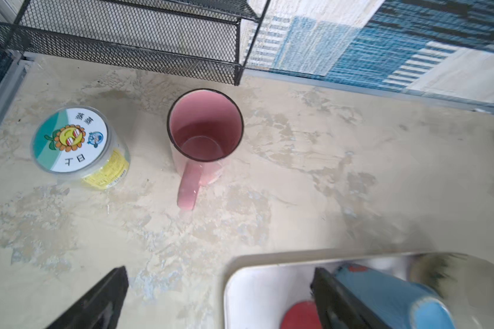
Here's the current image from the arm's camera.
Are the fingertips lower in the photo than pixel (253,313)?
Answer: No.
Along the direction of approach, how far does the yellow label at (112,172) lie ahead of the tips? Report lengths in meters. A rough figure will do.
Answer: ~0.16 m.
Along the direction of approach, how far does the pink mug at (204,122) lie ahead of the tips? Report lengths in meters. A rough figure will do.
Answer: ~0.21 m.
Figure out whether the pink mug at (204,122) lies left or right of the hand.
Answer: Left.
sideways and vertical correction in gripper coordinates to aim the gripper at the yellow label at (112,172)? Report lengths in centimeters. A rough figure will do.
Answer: Left by 14 cm and down by 6 cm.
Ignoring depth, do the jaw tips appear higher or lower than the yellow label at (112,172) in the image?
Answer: Lower.
